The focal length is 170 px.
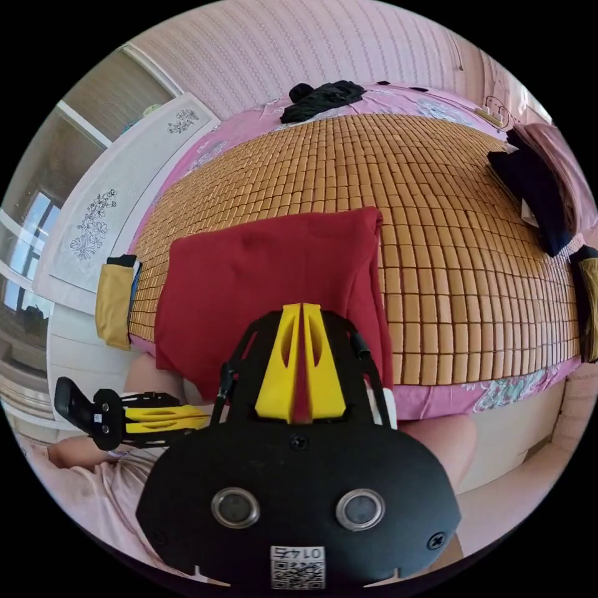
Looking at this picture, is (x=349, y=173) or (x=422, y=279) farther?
(x=349, y=173)

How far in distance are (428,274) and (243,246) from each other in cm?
28.5

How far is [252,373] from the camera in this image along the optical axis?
7.1 cm

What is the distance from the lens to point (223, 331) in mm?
256

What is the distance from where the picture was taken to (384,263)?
0.227m

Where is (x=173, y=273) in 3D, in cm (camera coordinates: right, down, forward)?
(-27.0, -6.7, 31.3)

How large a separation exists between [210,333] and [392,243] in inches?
12.49

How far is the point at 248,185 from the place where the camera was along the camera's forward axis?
0.394m

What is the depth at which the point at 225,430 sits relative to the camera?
0.151ft

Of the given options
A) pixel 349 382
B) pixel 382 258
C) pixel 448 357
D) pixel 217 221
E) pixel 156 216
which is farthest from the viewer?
pixel 156 216

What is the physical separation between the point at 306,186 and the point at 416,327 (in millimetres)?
339

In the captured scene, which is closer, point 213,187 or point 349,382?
point 349,382

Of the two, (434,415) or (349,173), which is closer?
(434,415)

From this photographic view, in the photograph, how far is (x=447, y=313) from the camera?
7.09 inches

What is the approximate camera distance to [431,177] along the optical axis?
0.768 feet

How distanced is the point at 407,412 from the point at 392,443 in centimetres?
21.3

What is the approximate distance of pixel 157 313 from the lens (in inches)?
12.49

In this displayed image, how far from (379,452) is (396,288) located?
214 millimetres

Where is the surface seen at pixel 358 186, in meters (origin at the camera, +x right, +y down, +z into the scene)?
(0.115, -0.232, 0.284)

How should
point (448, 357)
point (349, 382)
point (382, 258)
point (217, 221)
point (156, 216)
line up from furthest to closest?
1. point (156, 216)
2. point (217, 221)
3. point (382, 258)
4. point (448, 357)
5. point (349, 382)

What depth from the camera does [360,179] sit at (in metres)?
0.288

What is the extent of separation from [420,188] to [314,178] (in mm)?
224

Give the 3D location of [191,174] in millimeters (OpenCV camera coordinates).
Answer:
(-555, -667, 641)
